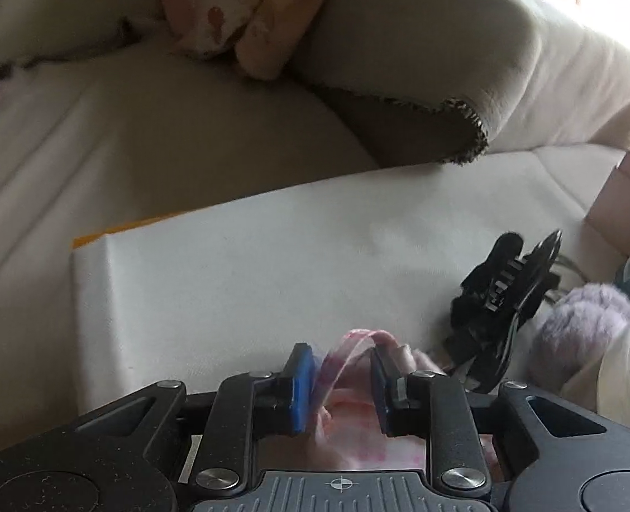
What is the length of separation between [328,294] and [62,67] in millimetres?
573

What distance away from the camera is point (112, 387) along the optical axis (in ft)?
0.48

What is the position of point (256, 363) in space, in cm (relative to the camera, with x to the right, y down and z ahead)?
(-2.4, 4.4, 16.6)

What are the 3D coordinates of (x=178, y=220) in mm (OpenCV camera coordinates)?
(-72, -19, 214)

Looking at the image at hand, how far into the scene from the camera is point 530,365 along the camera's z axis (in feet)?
0.56

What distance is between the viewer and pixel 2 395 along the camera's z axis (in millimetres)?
213

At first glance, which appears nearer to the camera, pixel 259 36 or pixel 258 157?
pixel 258 157

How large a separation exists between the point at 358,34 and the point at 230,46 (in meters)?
0.20

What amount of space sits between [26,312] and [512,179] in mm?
367

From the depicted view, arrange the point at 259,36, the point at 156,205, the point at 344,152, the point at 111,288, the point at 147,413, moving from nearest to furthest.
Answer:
the point at 147,413, the point at 111,288, the point at 156,205, the point at 344,152, the point at 259,36

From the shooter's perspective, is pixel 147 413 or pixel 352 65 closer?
pixel 147 413

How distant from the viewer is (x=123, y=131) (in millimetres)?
381

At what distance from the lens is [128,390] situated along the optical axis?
148mm

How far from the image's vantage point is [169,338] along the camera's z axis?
0.548 feet

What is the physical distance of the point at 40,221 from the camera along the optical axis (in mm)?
289

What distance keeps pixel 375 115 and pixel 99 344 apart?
33.1cm

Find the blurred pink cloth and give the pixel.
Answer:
[356, 410]

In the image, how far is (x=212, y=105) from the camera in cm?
43.3
